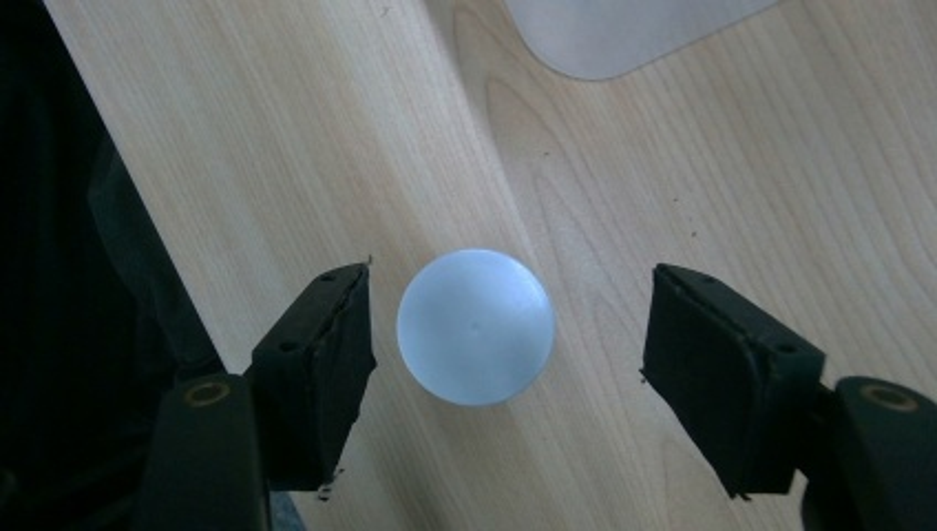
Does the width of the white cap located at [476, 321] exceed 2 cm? Yes.
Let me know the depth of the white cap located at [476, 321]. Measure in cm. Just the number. 12.3
